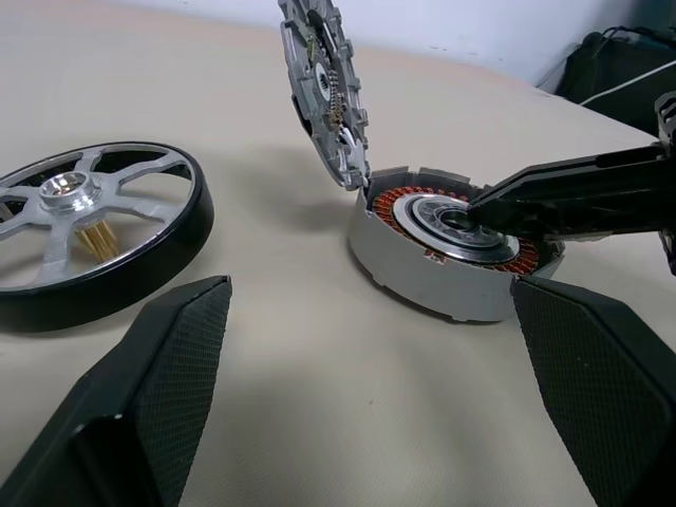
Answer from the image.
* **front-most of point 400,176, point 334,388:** point 334,388
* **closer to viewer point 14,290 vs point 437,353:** point 14,290
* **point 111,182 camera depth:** 0.142m
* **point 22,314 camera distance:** 0.115m
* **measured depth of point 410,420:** 0.129m
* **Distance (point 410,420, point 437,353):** 0.034m
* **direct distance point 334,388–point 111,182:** 0.103m
